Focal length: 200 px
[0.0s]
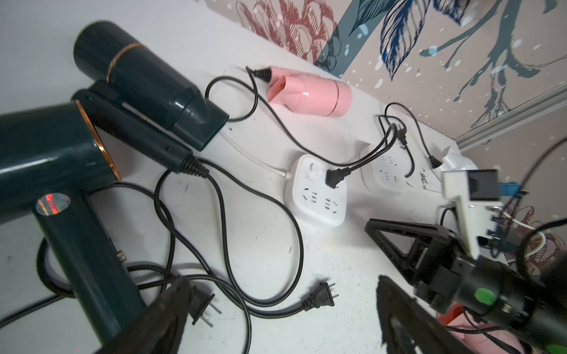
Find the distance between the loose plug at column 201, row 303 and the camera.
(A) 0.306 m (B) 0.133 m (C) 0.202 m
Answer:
(C)
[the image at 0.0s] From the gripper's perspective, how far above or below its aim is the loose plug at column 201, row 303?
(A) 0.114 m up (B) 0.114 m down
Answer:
(B)
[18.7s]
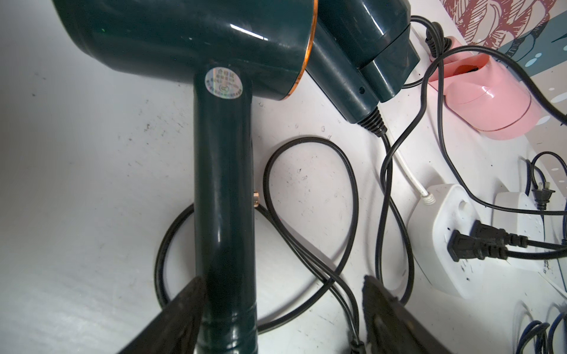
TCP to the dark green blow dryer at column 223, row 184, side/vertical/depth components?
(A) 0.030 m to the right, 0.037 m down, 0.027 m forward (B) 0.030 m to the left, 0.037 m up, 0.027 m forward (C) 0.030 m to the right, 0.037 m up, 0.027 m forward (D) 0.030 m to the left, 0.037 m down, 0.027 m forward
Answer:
(B)
